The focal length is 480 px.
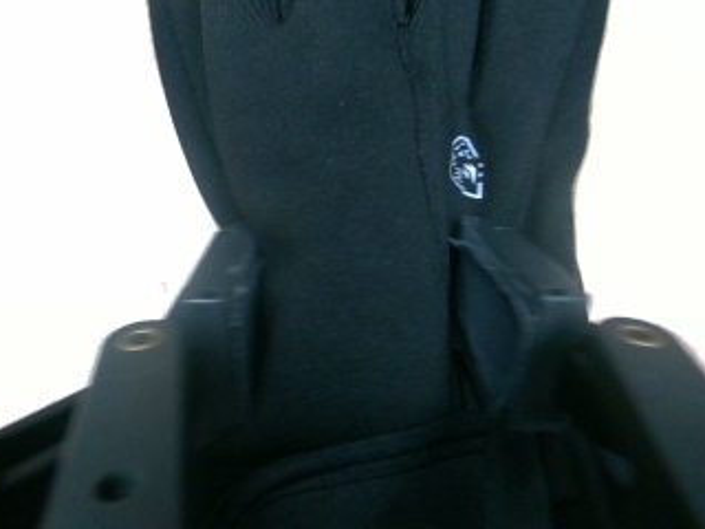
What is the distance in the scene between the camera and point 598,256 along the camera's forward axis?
0.405 ft

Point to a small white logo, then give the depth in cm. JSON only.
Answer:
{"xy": [465, 168], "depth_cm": 10.8}

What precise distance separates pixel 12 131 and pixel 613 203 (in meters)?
0.16

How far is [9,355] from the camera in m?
0.10

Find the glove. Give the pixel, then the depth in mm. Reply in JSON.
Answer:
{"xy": [358, 221], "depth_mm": 98}

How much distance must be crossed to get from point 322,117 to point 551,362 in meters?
0.06

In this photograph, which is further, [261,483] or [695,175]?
[695,175]

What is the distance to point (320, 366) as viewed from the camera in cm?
9.5

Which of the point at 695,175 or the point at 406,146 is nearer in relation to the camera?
the point at 406,146

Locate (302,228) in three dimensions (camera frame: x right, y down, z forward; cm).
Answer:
(-1.0, -0.7, 9.8)

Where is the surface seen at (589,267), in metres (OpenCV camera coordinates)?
(0.059, 0.001, 0.123)

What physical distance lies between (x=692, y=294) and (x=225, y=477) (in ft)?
0.39

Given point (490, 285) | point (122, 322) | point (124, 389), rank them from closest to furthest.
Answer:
point (124, 389)
point (490, 285)
point (122, 322)

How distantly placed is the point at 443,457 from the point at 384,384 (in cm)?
1.8

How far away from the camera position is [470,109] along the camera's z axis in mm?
112

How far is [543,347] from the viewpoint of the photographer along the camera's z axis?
77mm

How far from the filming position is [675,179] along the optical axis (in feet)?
0.43

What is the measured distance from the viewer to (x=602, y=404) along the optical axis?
68 mm

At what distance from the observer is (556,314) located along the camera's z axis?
76mm
